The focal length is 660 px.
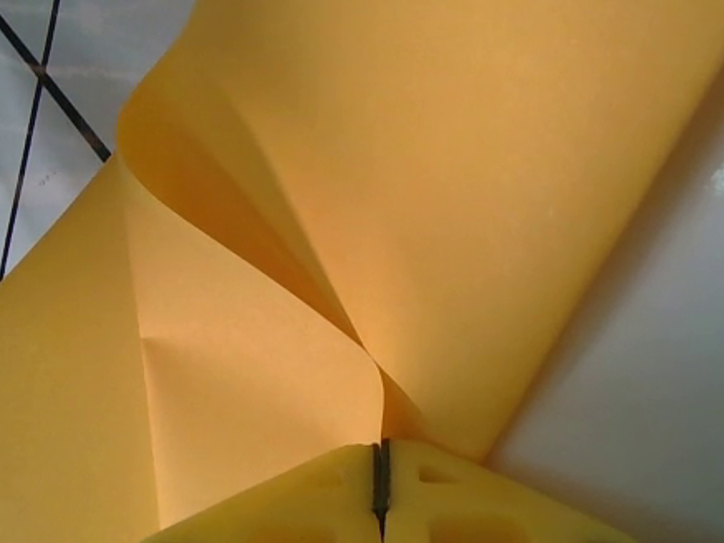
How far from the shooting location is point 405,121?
0.296 feet

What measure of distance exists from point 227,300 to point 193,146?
3.0 centimetres

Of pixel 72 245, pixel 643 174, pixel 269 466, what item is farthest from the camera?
pixel 72 245

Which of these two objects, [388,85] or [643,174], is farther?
[388,85]

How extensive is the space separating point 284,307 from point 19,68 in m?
0.137

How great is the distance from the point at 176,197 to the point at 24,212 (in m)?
0.095

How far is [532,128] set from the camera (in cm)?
7.8

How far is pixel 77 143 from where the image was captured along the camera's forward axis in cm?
16.6

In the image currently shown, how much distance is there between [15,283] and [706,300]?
12.3cm

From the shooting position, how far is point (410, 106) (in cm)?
8.9

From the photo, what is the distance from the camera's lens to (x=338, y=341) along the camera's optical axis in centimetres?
10.1

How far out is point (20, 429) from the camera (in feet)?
0.414

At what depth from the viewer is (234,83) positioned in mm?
114

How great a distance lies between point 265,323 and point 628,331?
6.0cm

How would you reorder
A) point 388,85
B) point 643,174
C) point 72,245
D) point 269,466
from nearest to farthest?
point 643,174 < point 388,85 < point 269,466 < point 72,245

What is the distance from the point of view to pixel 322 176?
0.102 m

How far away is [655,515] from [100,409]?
0.103m

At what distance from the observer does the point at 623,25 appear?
2.73 inches

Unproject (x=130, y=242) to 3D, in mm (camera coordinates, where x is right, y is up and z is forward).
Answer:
(-48, 6, 137)

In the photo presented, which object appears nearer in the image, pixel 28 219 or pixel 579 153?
pixel 579 153

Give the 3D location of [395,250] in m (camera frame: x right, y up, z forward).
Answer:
(0.005, 0.003, 0.094)

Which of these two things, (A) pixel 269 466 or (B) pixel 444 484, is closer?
(B) pixel 444 484

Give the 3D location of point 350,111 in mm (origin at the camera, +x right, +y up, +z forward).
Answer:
(-2, 24, 96)
